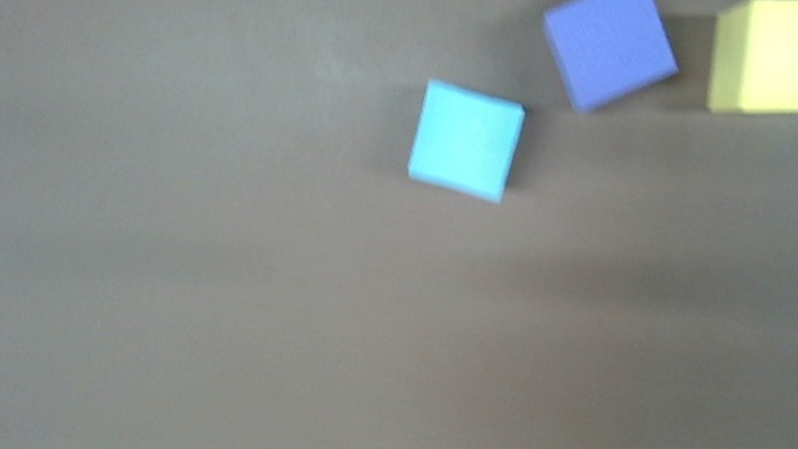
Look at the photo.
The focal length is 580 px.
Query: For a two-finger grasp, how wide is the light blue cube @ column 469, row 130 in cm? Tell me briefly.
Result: The estimated width of the light blue cube @ column 469, row 130 is 6.2 cm.
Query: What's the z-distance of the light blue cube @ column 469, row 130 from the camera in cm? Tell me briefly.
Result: The light blue cube @ column 469, row 130 is at a depth of 36.3 cm.
